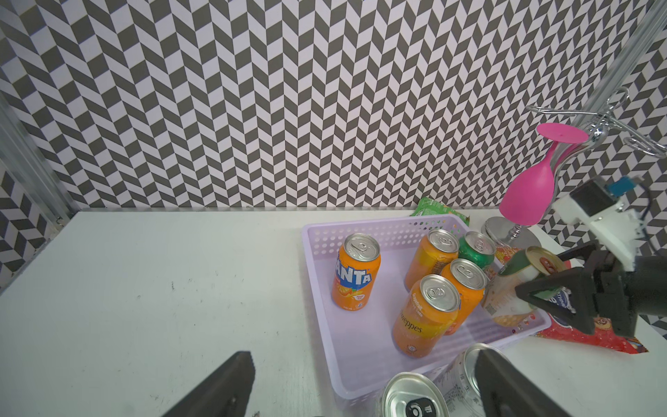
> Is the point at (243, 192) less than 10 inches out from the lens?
nope
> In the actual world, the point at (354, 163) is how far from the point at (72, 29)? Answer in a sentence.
My estimate is 18.2 inches.
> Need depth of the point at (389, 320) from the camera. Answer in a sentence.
It's about 15.7 inches away.
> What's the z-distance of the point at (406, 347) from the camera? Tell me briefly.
Roughly 13.6 inches.
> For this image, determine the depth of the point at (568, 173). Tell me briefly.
Looks like 28.1 inches.
